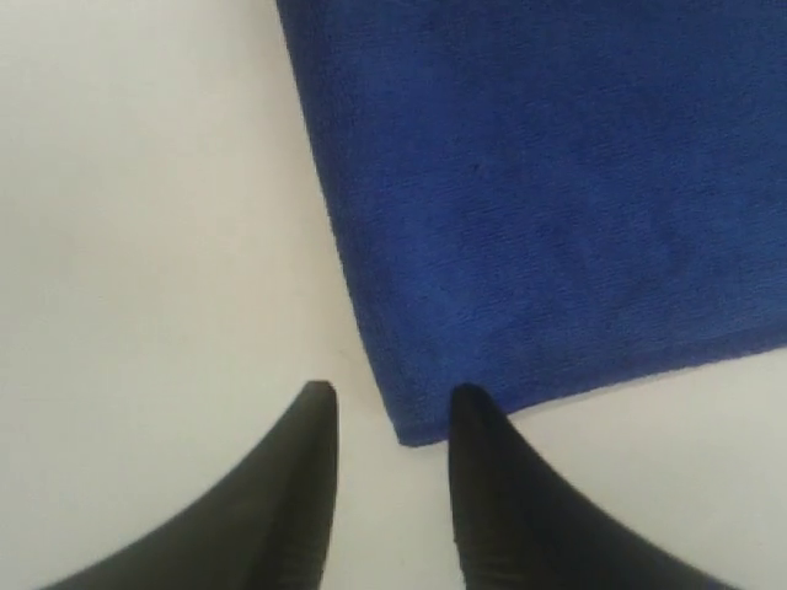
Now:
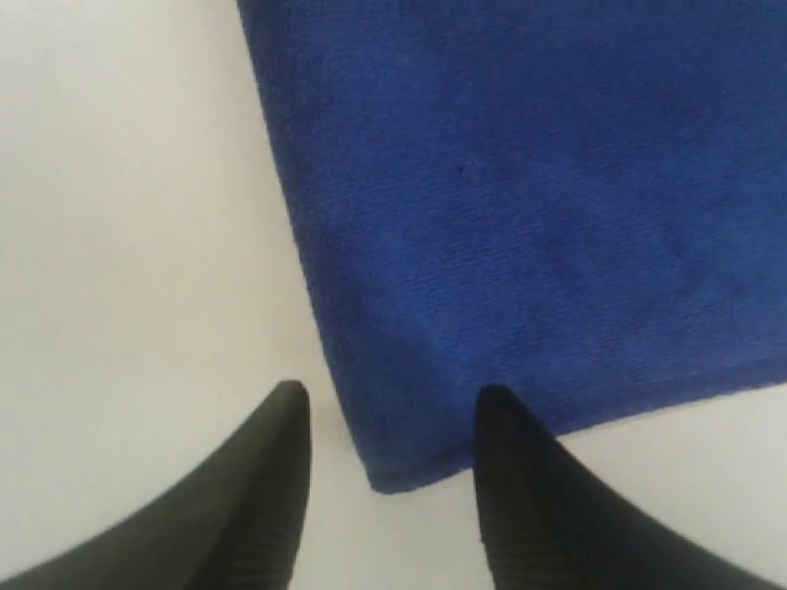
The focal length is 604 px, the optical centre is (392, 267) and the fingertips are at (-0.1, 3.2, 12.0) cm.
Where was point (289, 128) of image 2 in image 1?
[328, 135]
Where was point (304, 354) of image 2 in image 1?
[341, 328]
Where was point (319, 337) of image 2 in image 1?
[353, 313]
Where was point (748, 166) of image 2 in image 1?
[725, 161]
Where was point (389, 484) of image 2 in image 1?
[414, 439]
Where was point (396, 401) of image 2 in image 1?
[421, 368]
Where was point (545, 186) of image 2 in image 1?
[548, 181]
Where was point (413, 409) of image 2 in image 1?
[436, 374]
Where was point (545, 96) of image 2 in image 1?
[547, 103]
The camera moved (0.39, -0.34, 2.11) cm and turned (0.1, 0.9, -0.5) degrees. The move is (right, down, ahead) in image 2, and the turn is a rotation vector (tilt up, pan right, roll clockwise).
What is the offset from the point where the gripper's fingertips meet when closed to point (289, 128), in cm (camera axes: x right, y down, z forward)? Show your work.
Same point in image 1: (328, 135)
Lens distortion: small
With the camera's turn undone = (328, 135) rotated by (-0.1, -0.9, 0.5) degrees = (320, 135)
Shift in x = 320 − 289 = 31 px
Pixels from centre = 320 − 392 = -72 px
Depth = (focal length × move right − pixels from centre × move ahead) ÷ shift = (604 × 0.39 − (-72) × 2.11) ÷ 31 = (235.56 − (-151.92)) ÷ 31 = 387.48 ÷ 31 = 12.5 cm
Right of the camera = (x − centre x) × depth ÷ focal length = (289 − 392) × 12.5 ÷ 604 = -2.1 cm
Down from the camera = (y − centre y) × depth ÷ focal length = (128 − 267) × 12.5 ÷ 604 = -2.9 cm
Offset = (right, down, depth) − fingertips = (-2.1, -2.9, 12.5) − (-0.1, 3.2, 12.0) = (-2.0, -6.1, 0.5) cm
Between the fingers? no
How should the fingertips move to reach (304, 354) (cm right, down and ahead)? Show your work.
Same point in image 1: (341, 328)
Lens distortion: small
With the camera's turn undone = (341, 328) rotated by (-0.1, -0.9, 0.5) degrees = (331, 329)
Shift in x = 331 − 304 = 27 px
Pixels from centre = 331 − 392 = -61 px
Depth = (focal length × move right − pixels from centre × move ahead) ÷ shift = (604 × 0.39 − (-61) × 2.11) ÷ 27 = (235.56 − (-128.71)) ÷ 27 = 364.27 ÷ 27 = 13.5 cm
Right of the camera = (x − centre x) × depth ÷ focal length = (304 − 392) × 13.5 ÷ 604 = -2.0 cm
Down from the camera = (y − centre y) × depth ÷ focal length = (354 − 267) × 13.5 ÷ 604 = 1.9 cm
Offset = (right, down, depth) − fingertips = (-2.0, 1.9, 13.5) − (-0.1, 3.2, 12.0) = (-1.9, -1.3, 1.5) cm
Between the fingers? no
